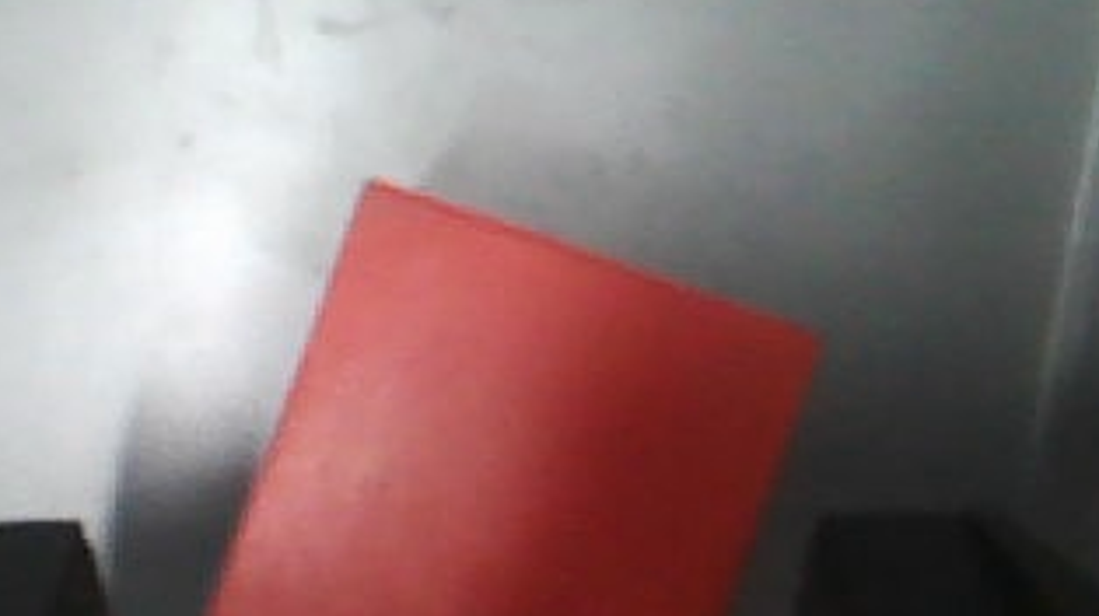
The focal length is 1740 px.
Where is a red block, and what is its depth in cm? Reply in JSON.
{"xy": [523, 488], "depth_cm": 12.4}
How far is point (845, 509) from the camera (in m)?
0.156
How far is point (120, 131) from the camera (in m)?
0.166
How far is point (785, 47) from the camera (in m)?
0.160
